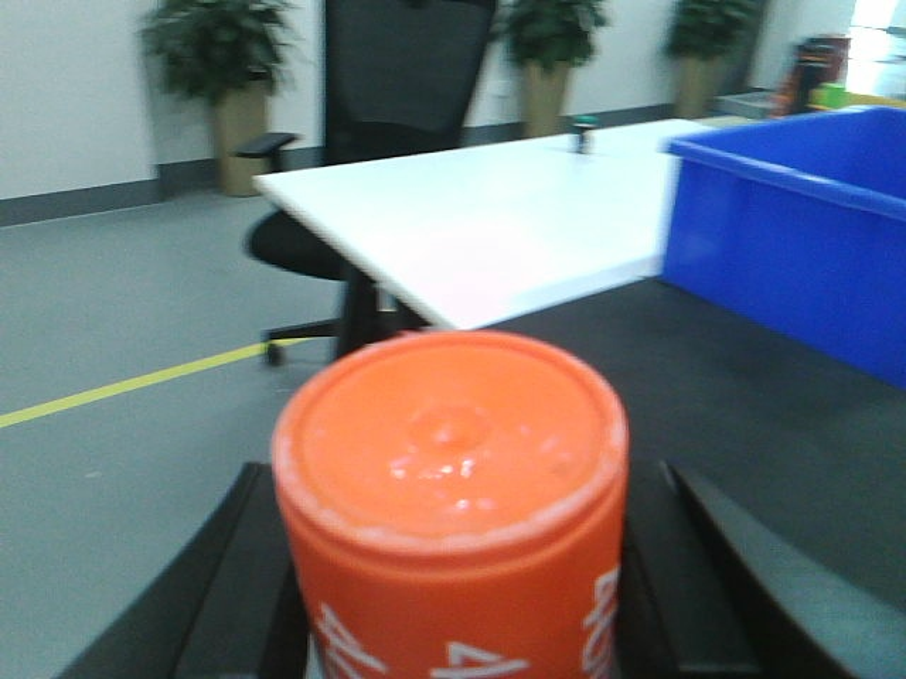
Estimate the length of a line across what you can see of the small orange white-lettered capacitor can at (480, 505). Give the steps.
Actual span ≈ 4.5 cm
Edge pixels: (278, 505), (626, 505)
Span in pixels = 626 - 278 = 348 px
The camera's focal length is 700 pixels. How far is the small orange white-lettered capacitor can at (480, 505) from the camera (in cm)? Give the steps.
Distance from the camera = focal length · actual span / span in pixels = 700 · 4.5 / 348 = 9.1 cm
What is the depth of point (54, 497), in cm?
175.5
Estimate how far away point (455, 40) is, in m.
1.728
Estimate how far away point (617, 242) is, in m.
1.025
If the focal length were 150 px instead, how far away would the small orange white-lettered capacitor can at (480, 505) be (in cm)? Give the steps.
Distance from the camera = focal length · actual span / span in pixels = 150 · 4.5 / 348 = 1.9 cm
